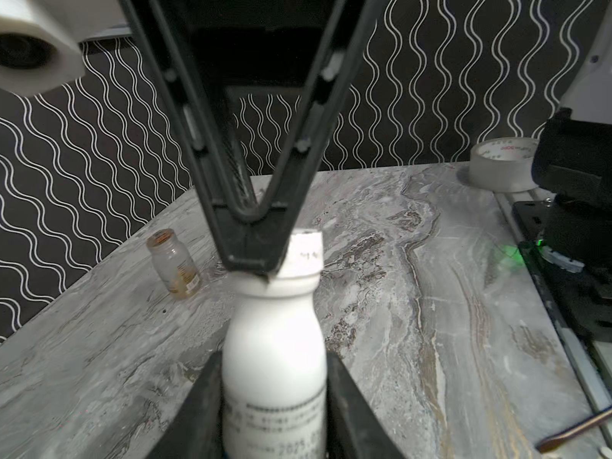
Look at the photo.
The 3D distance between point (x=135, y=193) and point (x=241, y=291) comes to 0.689 meters.
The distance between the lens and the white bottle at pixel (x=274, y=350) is 0.073 meters.
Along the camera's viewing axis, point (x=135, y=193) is 0.613 meters out.
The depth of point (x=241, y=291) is 0.076 meters.
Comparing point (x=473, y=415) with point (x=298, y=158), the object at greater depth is point (x=473, y=415).
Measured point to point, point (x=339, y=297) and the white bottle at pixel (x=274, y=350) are 0.270 meters apart.
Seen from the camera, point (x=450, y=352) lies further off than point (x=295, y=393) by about 0.191 meters.
